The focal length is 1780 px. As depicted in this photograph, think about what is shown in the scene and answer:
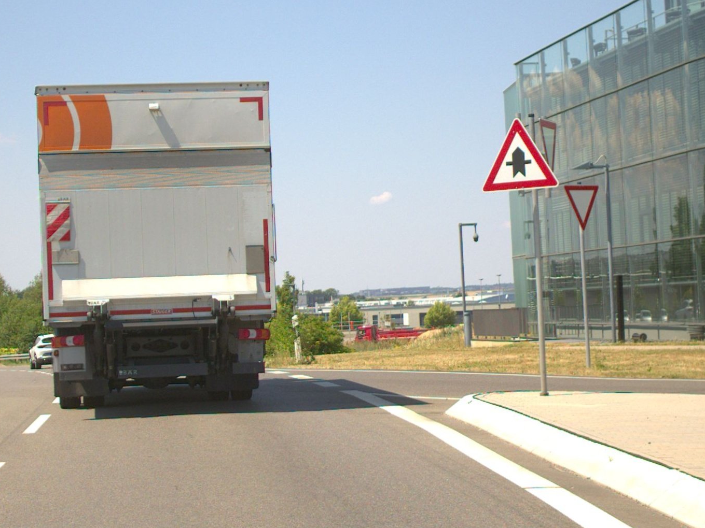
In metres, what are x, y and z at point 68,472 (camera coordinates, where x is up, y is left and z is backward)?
(-1.65, 2.26, -14.08)

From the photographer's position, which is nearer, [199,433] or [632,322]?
[199,433]

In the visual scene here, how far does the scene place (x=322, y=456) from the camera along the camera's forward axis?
14.5 metres

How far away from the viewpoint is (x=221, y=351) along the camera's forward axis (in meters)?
19.4

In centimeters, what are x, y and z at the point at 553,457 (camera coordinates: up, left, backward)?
(-150, -156, -1389)

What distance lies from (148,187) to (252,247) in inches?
50.1

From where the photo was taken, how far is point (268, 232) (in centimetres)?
1895

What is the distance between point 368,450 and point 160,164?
5.16 metres

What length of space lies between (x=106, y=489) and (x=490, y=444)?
3974 mm

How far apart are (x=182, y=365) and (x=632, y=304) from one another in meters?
26.5

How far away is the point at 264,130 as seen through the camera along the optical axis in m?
19.0

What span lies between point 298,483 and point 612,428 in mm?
3378

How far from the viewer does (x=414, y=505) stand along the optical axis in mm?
11297

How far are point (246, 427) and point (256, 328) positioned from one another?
2518mm

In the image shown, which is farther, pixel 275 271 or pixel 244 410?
pixel 244 410

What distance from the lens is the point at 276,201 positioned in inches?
747

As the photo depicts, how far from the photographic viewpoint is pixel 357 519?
1060 centimetres

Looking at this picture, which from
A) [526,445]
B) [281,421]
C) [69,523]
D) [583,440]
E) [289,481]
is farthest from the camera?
[281,421]

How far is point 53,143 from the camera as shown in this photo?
61.0ft

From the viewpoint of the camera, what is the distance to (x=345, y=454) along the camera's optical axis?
48.2 ft

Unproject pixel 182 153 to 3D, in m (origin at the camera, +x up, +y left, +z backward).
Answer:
(1.17, 1.81, -18.89)

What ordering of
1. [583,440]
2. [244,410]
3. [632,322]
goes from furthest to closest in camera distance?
[632,322] → [244,410] → [583,440]

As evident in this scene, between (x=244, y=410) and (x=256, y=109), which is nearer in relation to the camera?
(x=256, y=109)
